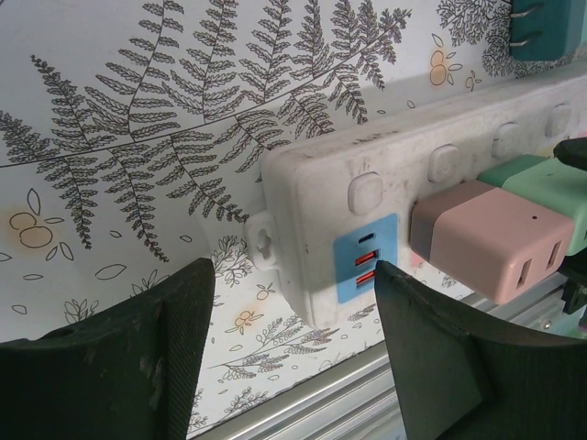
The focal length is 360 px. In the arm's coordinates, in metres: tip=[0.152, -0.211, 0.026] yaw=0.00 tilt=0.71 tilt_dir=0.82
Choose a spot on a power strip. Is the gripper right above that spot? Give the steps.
Power strip: pixel (333, 185)
Spot straight below the gripper: (293, 265)
Error right in the picture ≈ 0.009 m
Error up in the picture ≈ 0.036 m
Picture right, in the arm's axes = (cos(yaw), sin(yaw)) = (cos(0.00), sin(0.00)) = (1.000, 0.000)
Picture up, in the arm's axes = (-sin(yaw), cos(yaw)) = (0.000, 1.000)
Move = error right · picture right + error up · picture up = 0.009 · (1.000, 0.000) + 0.036 · (0.000, 1.000) = (0.009, 0.036) m
Target = tip + move = (0.152, -0.211) + (0.009, 0.036) = (0.161, -0.175) m
Length of the move = √(0.009² + 0.036²) = 0.037 m
Lined up (within 0.02 m)? 0.037 ≥ 0.02, so no
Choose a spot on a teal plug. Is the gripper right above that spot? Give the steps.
Teal plug: pixel (555, 185)
Spot straight below the gripper: (293, 265)
Error right in the picture ≈ 0.097 m
Error up in the picture ≈ 0.032 m
Picture right, in the arm's axes = (cos(yaw), sin(yaw)) = (cos(0.00), sin(0.00)) = (1.000, 0.000)
Picture up, in the arm's axes = (-sin(yaw), cos(yaw)) = (0.000, 1.000)
Move = error right · picture right + error up · picture up = 0.097 · (1.000, 0.000) + 0.032 · (0.000, 1.000) = (0.097, 0.032) m
Target = tip + move = (0.152, -0.211) + (0.097, 0.032) = (0.249, -0.179) m
Length of the move = √(0.097² + 0.032²) = 0.102 m
Lined up (within 0.02 m)? 0.102 ≥ 0.02, so no
